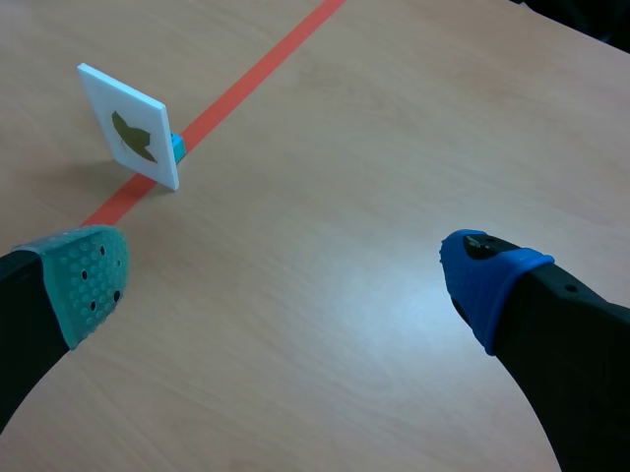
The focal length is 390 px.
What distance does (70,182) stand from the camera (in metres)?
0.319

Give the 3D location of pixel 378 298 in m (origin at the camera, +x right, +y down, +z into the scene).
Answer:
(0.045, 0.051, 0.307)

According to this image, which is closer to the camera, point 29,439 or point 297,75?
point 29,439

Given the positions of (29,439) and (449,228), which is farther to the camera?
(449,228)

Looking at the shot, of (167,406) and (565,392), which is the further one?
(167,406)

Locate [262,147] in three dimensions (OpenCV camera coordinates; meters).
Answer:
(-0.055, -0.080, 0.360)

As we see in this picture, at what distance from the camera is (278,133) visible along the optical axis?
36.9cm

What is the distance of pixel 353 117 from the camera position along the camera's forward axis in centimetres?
39.1

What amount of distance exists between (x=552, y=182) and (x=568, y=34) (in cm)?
26.0

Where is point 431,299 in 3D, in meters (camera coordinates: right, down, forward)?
(0.089, 0.053, 0.312)

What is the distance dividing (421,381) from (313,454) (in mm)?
92

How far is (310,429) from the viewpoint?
259 millimetres

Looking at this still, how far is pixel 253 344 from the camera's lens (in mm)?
279

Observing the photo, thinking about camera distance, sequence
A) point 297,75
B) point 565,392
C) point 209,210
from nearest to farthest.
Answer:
point 565,392 < point 209,210 < point 297,75

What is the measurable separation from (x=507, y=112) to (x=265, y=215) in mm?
295

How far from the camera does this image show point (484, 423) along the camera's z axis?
27.4 cm

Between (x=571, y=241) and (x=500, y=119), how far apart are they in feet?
0.492

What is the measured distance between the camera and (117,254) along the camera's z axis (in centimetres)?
10.2

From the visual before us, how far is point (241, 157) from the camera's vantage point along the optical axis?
0.352 m

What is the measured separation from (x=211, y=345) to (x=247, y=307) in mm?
37

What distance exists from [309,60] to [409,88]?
113mm

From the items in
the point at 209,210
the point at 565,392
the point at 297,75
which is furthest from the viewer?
the point at 297,75

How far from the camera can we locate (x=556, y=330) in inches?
2.93
